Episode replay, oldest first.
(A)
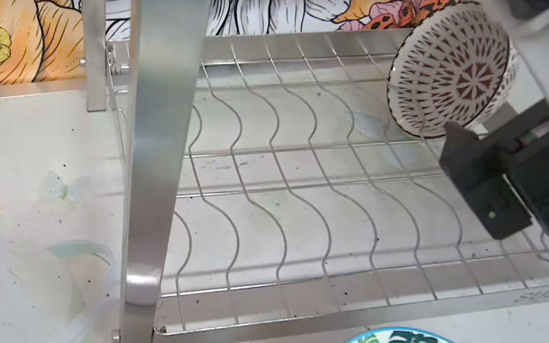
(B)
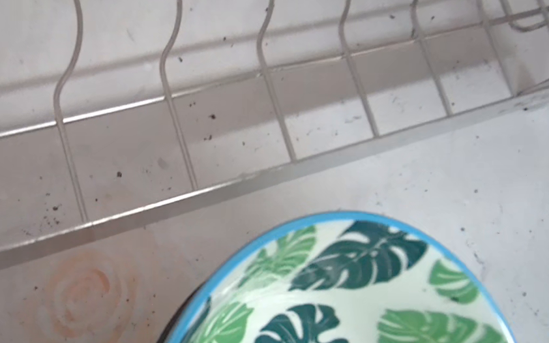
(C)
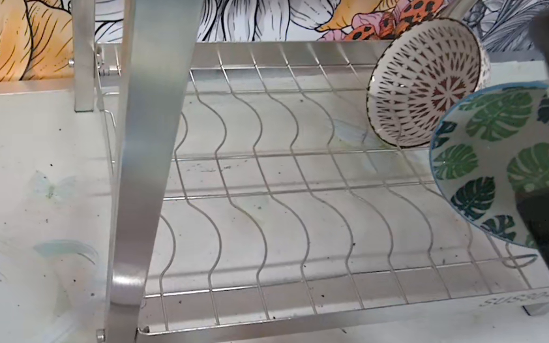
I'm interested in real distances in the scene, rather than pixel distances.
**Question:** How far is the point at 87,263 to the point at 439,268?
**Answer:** Roughly 0.326 m.

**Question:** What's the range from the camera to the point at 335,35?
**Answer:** Roughly 0.637 m.

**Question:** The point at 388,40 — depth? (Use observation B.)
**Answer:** Roughly 0.263 m.

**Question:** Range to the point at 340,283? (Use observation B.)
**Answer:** Roughly 0.150 m.

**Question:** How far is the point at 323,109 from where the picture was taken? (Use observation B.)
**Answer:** Roughly 0.230 m.

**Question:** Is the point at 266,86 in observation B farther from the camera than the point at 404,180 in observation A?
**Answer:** No.

